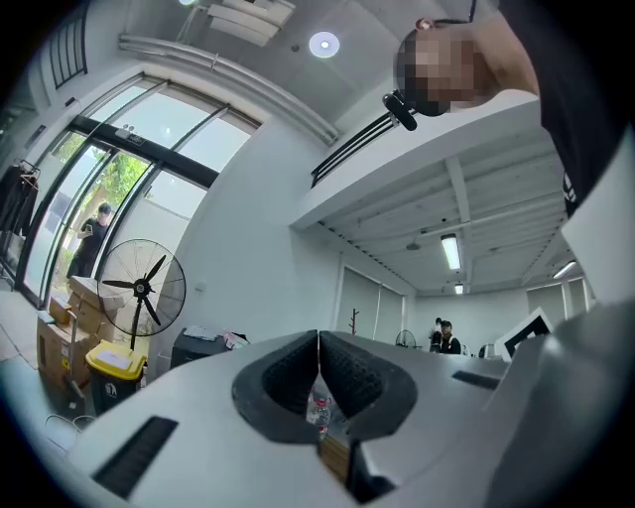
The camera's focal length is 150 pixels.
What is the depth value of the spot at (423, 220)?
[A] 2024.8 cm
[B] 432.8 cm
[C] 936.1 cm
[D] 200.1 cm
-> D
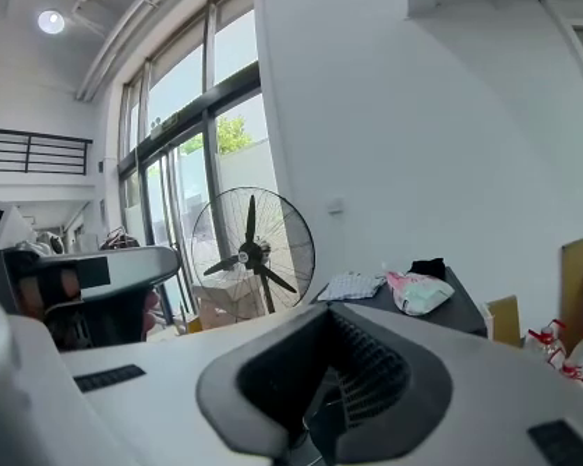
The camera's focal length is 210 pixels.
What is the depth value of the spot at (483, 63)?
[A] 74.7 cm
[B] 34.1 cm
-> A
